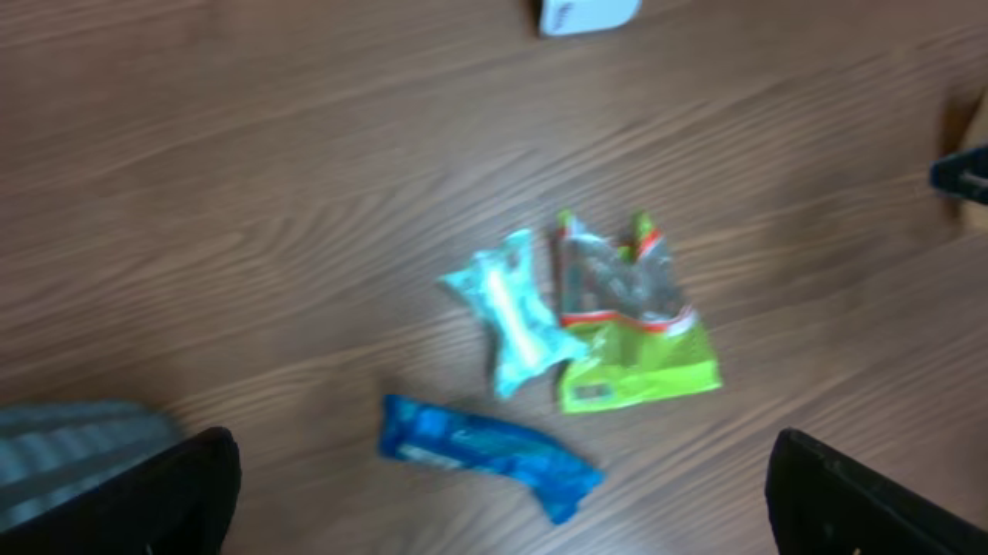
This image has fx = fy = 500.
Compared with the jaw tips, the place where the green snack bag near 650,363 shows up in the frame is higher.
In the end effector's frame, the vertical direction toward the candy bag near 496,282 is down.
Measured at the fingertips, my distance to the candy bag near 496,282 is 304 mm.
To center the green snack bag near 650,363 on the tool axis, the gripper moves 129 mm to the right and 175 mm down.
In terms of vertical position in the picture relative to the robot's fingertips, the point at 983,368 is further up.
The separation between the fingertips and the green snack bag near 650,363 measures 350 mm.
